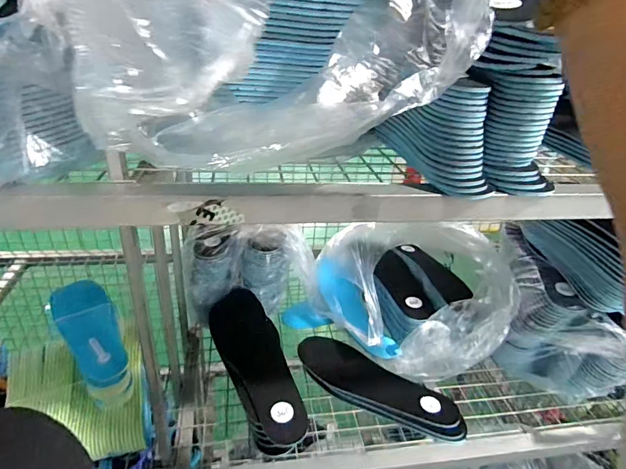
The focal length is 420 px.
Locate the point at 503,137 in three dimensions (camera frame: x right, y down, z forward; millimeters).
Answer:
(161, -82, 354)

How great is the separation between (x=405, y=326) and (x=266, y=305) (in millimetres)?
236

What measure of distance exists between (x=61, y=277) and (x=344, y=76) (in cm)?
82.2

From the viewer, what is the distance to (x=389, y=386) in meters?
0.631

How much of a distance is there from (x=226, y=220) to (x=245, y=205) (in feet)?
0.063

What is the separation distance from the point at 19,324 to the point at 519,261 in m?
0.815

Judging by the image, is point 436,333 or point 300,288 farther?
point 300,288

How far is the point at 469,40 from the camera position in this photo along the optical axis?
30.6 centimetres

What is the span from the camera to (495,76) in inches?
13.33

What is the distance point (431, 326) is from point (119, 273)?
0.682 m

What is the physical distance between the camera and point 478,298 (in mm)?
712

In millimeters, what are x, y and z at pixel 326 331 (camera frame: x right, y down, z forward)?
(25, 172, 745)

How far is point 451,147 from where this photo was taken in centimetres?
34.8

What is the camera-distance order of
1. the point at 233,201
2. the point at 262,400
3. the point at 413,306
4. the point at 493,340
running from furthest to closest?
1. the point at 413,306
2. the point at 493,340
3. the point at 262,400
4. the point at 233,201

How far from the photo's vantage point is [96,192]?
1.039 ft

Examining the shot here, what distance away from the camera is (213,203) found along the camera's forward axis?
31.6 cm

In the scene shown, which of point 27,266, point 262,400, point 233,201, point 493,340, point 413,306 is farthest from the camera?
point 27,266

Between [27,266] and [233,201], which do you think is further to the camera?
[27,266]

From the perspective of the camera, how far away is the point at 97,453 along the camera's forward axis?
0.472m

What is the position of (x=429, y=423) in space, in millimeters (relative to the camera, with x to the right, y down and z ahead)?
(160, 261, 578)

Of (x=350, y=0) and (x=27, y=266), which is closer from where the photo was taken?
(x=350, y=0)

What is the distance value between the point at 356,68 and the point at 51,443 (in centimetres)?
36.2

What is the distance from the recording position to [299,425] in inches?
20.07
